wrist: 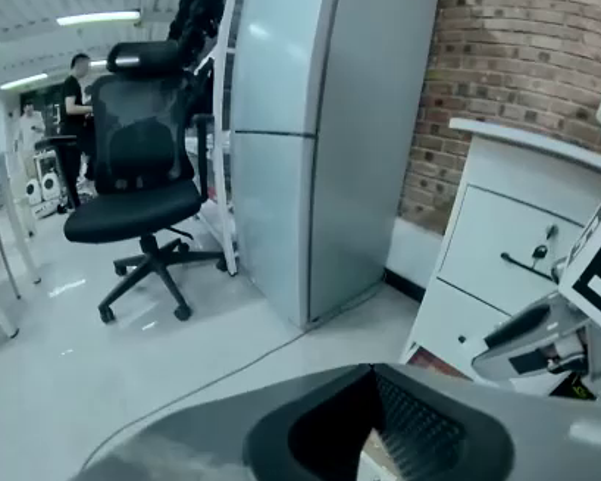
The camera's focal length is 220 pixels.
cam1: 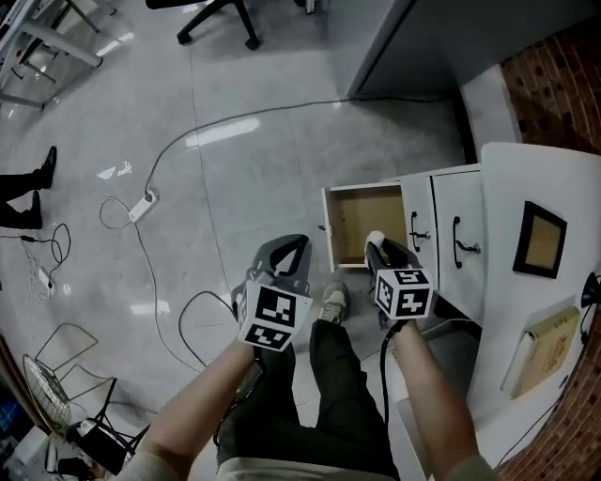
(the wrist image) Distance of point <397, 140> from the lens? Around 73.6 cm.
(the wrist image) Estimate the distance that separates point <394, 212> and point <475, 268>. Best guess: 66.0 cm.
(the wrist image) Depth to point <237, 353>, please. Estimated at 73.9 cm.
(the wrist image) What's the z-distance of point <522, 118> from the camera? Close to 45.7 cm.
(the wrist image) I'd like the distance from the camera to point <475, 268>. Looks like 30.0 cm.
